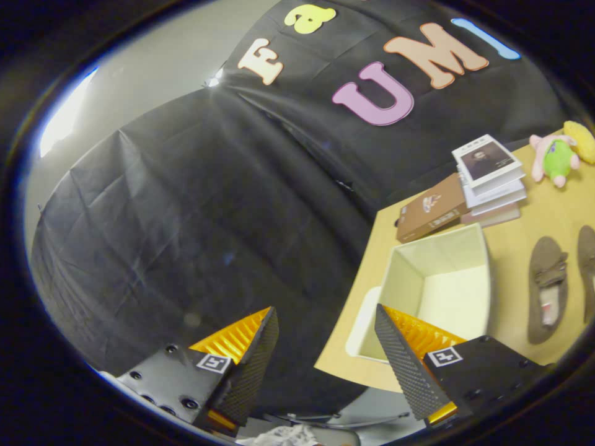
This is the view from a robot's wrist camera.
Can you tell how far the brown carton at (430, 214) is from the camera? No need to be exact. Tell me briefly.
52 cm or so.
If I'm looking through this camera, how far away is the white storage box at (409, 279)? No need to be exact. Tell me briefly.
Somewhere near 40 cm.
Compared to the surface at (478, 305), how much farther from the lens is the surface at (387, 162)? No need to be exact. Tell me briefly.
62 cm behind.
